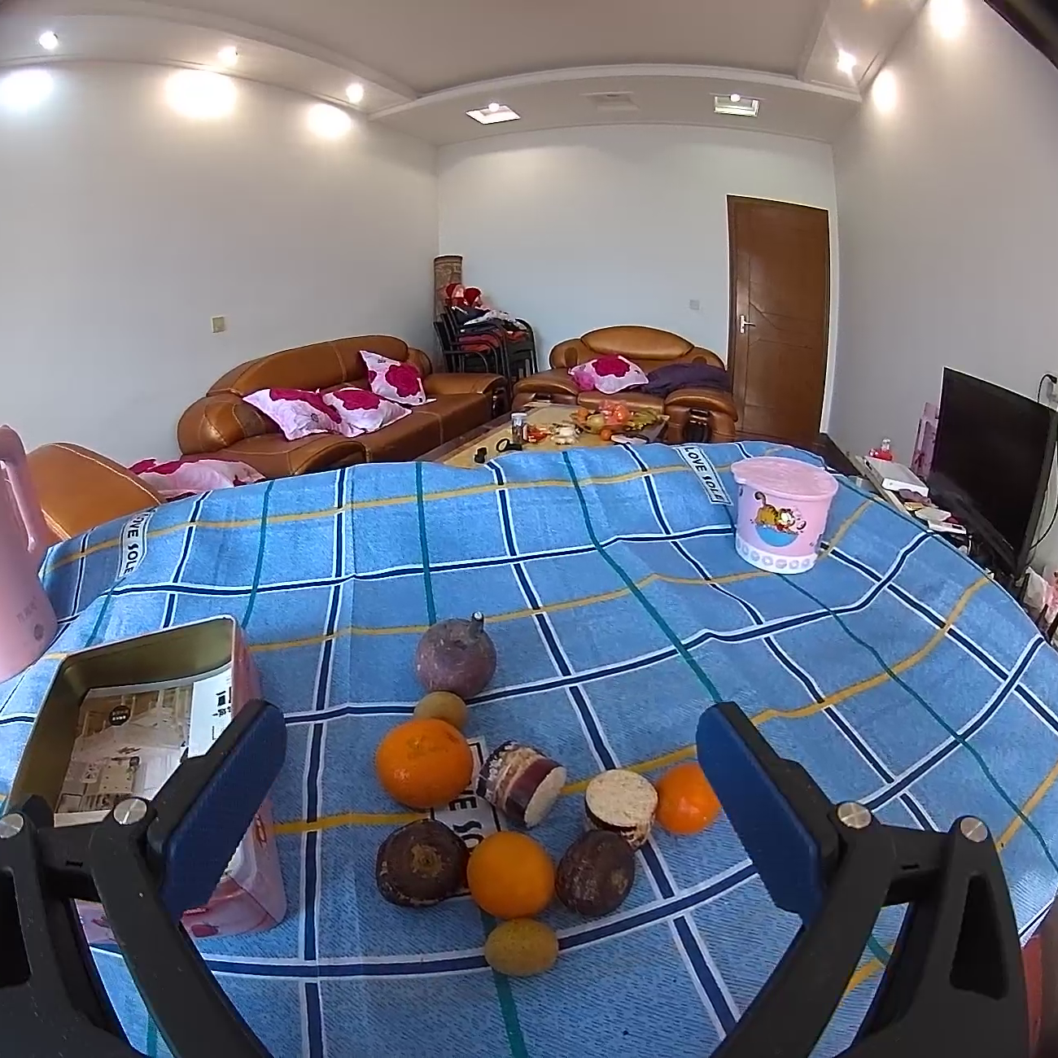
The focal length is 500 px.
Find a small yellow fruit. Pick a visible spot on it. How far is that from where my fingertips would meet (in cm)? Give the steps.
Where the fingertips would meet: pixel (492, 698), depth: about 12.9 cm
Small yellow fruit: pixel (440, 703), depth: about 26.4 cm
Forward = object depth - fingertip depth = 26.4 - 12.9 = 13.5 cm
Right of the fingertips: about -2.7 cm
Down from the fingertips: about 4.1 cm
Total distance = sqrt(forward^2 + right^2 + down^2) = sqrt(13.5^2 + (-2.7)^2 + 4.1^2) = 14.4 cm
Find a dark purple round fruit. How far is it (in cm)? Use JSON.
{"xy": [422, 857], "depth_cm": 18.0}
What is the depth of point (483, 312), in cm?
371.5
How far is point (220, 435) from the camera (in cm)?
209.7
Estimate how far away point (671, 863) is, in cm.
18.6
